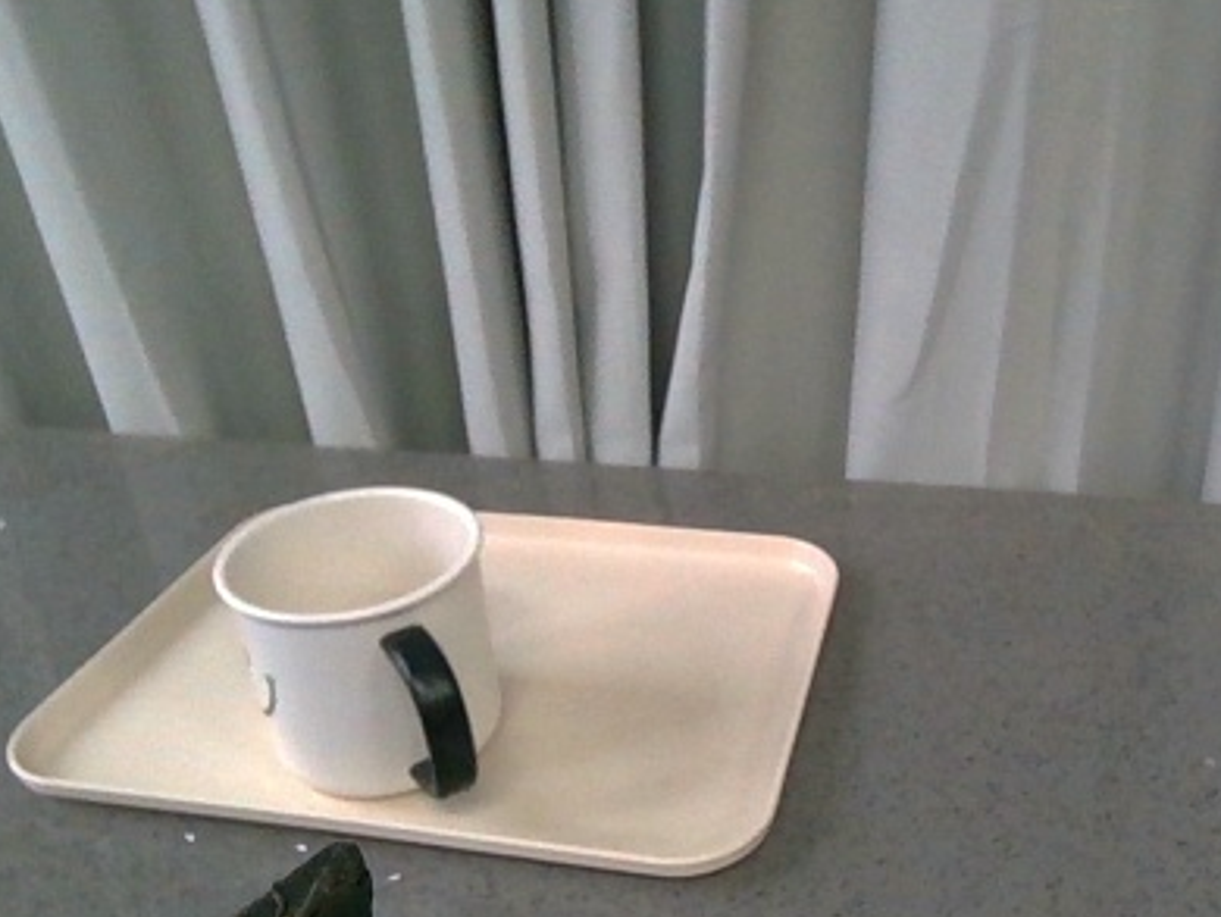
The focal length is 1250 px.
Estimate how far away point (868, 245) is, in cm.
59.4
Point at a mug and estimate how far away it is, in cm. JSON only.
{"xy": [308, 574], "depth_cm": 47.5}
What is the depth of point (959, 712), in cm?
50.9
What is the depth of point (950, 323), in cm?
61.0
